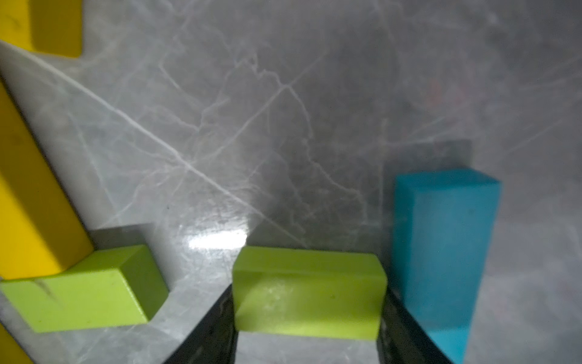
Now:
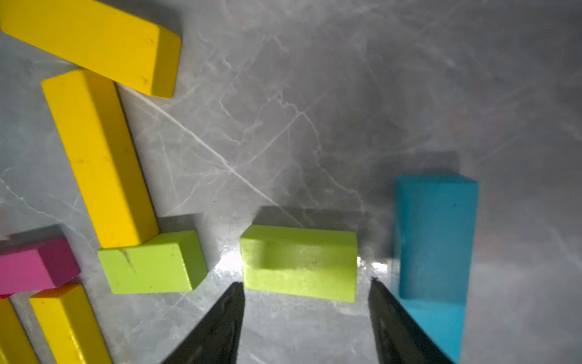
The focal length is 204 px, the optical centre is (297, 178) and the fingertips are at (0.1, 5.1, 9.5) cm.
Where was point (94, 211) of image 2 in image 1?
out of view
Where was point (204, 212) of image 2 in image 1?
[155, 222]
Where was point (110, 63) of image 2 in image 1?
out of view
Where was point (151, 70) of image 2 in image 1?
[25, 6]
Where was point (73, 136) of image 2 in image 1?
out of view
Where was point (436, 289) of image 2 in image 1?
[442, 308]
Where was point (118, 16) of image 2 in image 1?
out of view
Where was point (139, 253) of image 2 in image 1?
[63, 284]
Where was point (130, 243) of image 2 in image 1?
[46, 271]
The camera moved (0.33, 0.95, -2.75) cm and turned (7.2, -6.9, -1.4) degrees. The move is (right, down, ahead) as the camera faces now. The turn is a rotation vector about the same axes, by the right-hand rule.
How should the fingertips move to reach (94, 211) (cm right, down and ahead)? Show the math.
Match in image 1: out of view, so can't triangulate
Depth ≈ 11.8 cm
Right of the camera = (x − centre x) × depth / focal length = (94 − 297) × 11.8 / 204 = -11.7 cm
Down from the camera = (y − centre y) × depth / focal length = (211 − 178) × 11.8 / 204 = 1.9 cm
Offset = (right, down, depth) − fingertips = (-11.7, 1.9, 11.8) − (0.1, 5.1, 9.5) = (-11.8, -3.2, 2.3) cm
Would the fingertips close on that exact spot? no
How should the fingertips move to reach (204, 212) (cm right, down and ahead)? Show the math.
Match in image 1: (155, 222)
Lens distortion: small
With the camera's turn undone = (155, 222) rotated by (-7.2, 6.9, 1.4) degrees = (184, 242)
Parallax in y = 242 − 212 = 30 px
Pixels from centre = 242 − 178 = 64 px
Depth = (focal length × move down − pixels from centre × move ahead) / parallax = (204 × 0.95 − 64 × (-2.75)) / 30 = (193.8 − (-176)) / 30 = 369.8 / 30 = 12.3 cm
Right of the camera ≈ -5.6 cm
Down from the camera ≈ 1.9 cm
Offset = (right, down, depth) − fingertips = (-5.6, 1.9, 12.3) − (0.1, 5.1, 9.5) = (-5.7, -3.2, 2.8) cm
Would the fingertips close on that exact spot? no
